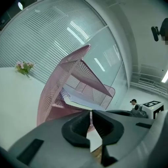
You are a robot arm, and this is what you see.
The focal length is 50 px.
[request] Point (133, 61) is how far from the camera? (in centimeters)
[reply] 157.7 cm
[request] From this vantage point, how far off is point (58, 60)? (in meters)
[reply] 0.506 m
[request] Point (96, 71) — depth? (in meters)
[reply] 0.805 m
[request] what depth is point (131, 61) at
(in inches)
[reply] 61.4 in
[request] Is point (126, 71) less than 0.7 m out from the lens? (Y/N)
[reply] N
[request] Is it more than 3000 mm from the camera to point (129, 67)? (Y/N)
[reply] N
